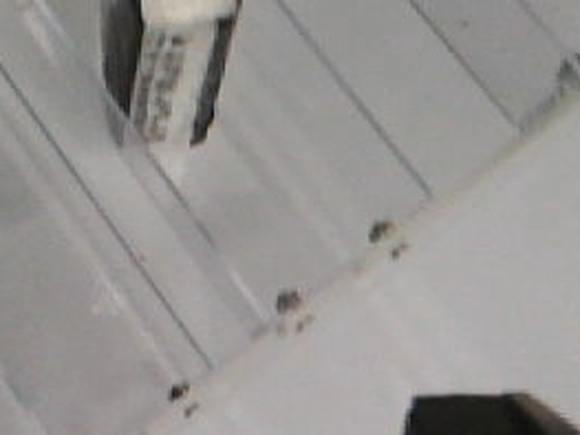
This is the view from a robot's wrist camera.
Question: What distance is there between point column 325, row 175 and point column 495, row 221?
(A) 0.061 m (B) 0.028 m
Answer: A

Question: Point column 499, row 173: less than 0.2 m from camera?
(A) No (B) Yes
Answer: A

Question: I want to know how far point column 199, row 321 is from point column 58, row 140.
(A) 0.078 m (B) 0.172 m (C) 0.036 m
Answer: A

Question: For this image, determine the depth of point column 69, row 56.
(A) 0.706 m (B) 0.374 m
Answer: B

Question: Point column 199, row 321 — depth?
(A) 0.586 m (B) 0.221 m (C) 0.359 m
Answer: C

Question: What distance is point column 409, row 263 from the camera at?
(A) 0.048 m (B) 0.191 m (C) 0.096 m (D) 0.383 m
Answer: D

